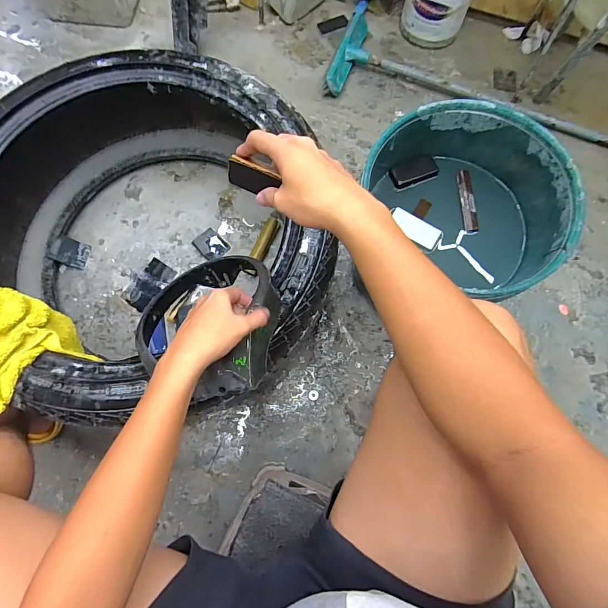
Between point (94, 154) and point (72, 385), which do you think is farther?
point (94, 154)

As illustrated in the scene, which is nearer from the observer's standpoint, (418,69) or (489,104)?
(489,104)

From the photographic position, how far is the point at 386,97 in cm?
95.7

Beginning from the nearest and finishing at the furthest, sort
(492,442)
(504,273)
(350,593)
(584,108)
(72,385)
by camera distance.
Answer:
1. (492,442)
2. (350,593)
3. (72,385)
4. (504,273)
5. (584,108)

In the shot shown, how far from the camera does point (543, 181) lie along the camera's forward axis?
1.885ft

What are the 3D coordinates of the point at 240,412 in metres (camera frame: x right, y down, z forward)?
(-0.127, 0.218, 0.734)

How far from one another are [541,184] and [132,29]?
1134 mm

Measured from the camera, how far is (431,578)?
30.8 centimetres

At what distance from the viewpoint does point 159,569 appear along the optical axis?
1.313 ft

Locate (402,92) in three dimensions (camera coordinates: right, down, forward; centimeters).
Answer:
(25.9, -55.8, 96.1)

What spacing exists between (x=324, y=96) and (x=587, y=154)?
681mm

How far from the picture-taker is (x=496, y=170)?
64.4 cm

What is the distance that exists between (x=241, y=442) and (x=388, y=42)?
110.7 cm

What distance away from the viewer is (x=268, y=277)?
51.9 centimetres

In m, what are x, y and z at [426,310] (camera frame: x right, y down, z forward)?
(0.091, 0.005, 0.271)

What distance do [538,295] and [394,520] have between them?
0.698m

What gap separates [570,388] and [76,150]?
1202mm

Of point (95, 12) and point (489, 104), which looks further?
point (95, 12)

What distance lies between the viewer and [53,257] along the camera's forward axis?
80.2 centimetres

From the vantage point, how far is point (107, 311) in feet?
2.622

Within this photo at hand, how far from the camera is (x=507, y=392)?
243mm

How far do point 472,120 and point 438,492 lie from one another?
54.7 cm

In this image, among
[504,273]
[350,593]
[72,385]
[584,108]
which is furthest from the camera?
[584,108]
